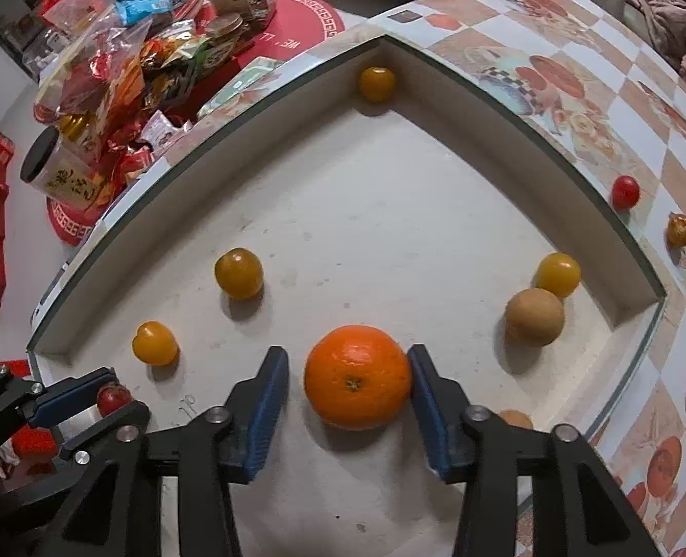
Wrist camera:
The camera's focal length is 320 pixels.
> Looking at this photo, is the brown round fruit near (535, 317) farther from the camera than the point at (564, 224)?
no
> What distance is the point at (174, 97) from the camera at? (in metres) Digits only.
0.369
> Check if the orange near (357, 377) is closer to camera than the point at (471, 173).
yes
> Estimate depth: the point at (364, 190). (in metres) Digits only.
0.151
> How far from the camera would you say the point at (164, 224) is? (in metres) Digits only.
0.149
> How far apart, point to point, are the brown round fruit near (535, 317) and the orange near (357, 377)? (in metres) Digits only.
0.073
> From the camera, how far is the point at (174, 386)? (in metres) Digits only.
0.132
